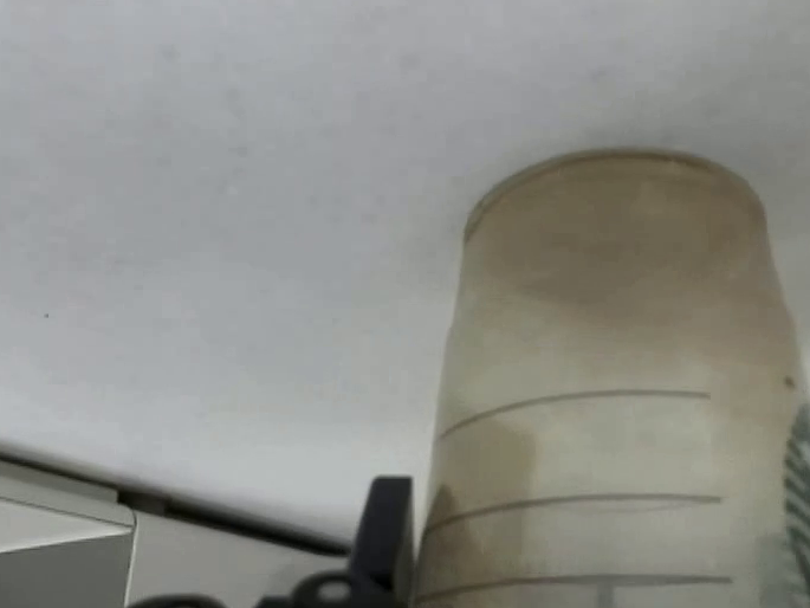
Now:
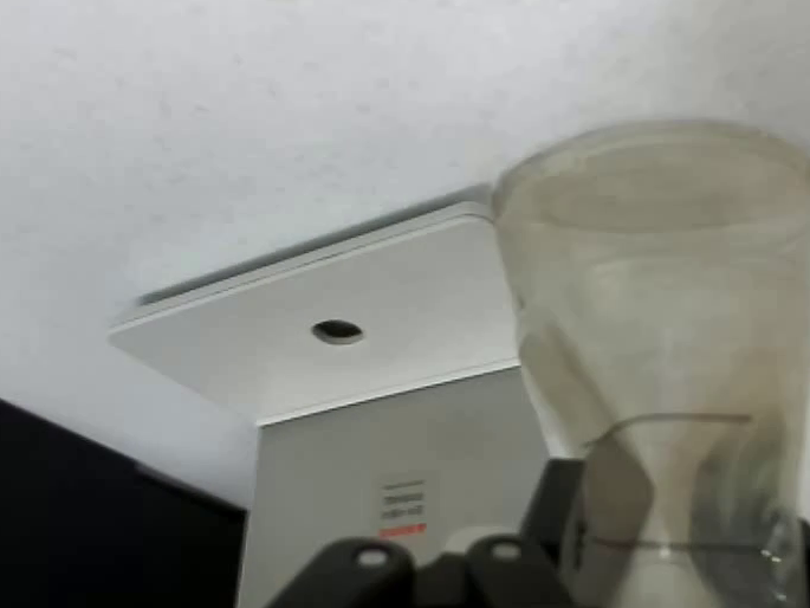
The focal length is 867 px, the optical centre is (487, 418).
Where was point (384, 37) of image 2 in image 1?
out of view
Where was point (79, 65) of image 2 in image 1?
out of view
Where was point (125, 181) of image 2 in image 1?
out of view
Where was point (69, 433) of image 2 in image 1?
out of view
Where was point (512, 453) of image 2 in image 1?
out of view
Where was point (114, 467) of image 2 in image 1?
out of view
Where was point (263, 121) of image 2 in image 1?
out of view
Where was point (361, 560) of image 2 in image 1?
on the gripper
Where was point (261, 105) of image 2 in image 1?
out of view
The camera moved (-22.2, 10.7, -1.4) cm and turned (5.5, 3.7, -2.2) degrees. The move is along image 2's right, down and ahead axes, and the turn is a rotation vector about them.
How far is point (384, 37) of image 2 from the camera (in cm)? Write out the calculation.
Same point in image 1: out of view, so can't triangulate
Depth by eye ≈ 25.1 cm
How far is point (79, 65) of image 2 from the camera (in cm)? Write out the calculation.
Same point in image 1: out of view, so can't triangulate
Depth by eye ≈ 26.2 cm
